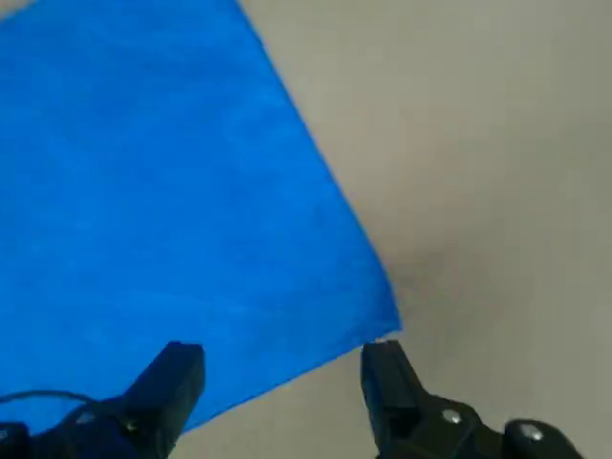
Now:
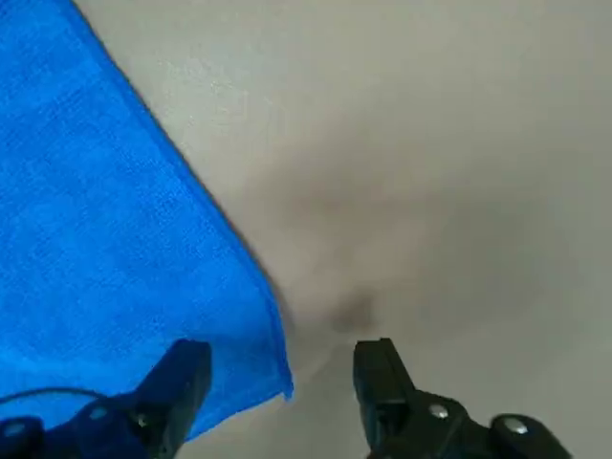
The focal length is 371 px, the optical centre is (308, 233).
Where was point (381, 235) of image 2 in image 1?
[448, 252]
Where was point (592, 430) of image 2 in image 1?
[557, 371]
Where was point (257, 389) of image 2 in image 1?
[371, 335]
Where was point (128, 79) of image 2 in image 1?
[325, 162]
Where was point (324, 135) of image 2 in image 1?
[423, 197]
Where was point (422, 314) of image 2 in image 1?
[466, 297]
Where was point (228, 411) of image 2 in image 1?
[353, 347]
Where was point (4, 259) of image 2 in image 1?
[240, 252]
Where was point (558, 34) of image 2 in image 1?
[544, 156]
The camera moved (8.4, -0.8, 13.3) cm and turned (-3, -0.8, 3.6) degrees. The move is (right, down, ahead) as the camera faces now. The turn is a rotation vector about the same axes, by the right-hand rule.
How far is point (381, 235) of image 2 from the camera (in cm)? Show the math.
Match in image 1: (448, 252)
Lens distortion: small
Without the rotation = (448, 252) rotated by (3, 0.8, -3.6) degrees = (454, 224)
Disparity in x = 454 - 381 = 73 px
Pixels from centre = 454 - 308 = 146 px
Depth = (focal length · move right - pixels from centre · move ahead) / disparity = (371 · 8.4 - 146 · 13.3) / 73 = (3116.4 - 1941.8) / 73 = 1174.6 / 73 = 16.1 cm
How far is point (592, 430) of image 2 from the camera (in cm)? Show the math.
Match in image 1: (557, 371)
Lens distortion: small
Without the rotation = (557, 371) rotated by (3, 0.8, -3.6) degrees = (568, 335)
Disparity in y = 335 - 430 = -95 px
Pixels from centre = 335 - 233 = 102 px
Depth = (focal length · move down - pixels from centre · move ahead) / disparity = (371 · (-0.8) - 102 · 13.3) / (-95) = (-296.8 - 1356.6) / (-95) = -1653.4 / (-95) = 17.4 cm
